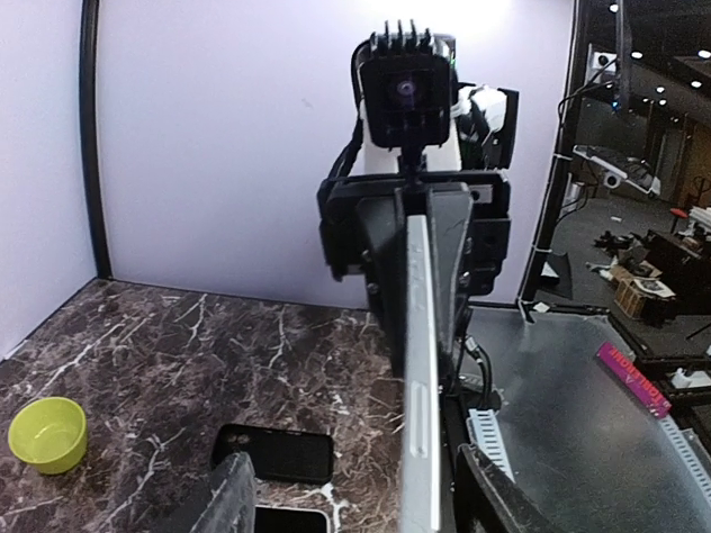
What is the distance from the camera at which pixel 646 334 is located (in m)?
2.306

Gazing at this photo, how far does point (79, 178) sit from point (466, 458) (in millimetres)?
933

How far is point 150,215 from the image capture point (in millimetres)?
784

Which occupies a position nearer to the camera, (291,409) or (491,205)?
(491,205)

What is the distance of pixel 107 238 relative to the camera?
31.97 inches

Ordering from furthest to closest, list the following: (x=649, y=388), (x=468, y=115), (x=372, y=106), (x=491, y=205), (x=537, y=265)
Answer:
(x=537, y=265)
(x=649, y=388)
(x=468, y=115)
(x=491, y=205)
(x=372, y=106)

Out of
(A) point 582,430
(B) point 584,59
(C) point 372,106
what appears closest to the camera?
(C) point 372,106

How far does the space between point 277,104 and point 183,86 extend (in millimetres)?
203

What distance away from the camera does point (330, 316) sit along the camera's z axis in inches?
29.34

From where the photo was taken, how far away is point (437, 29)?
0.609 m

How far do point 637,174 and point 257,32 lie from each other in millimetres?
772

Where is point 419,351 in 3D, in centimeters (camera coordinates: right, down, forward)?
(1.7, 2.3, 10.1)

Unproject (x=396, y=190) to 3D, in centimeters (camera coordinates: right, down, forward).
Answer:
(2.0, -3.6, 18.3)

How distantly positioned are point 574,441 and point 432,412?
55.5 cm

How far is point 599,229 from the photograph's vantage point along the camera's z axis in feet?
14.620

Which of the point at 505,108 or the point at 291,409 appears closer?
the point at 505,108

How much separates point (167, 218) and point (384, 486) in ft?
2.285

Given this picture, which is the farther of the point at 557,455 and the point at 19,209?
the point at 19,209

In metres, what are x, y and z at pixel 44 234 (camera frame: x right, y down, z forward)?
(-0.634, -0.067, 0.607)

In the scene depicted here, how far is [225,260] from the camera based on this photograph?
82.1cm

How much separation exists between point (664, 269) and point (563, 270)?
100.7 cm

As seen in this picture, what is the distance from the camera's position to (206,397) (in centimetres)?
51.1

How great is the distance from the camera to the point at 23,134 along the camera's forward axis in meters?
0.501
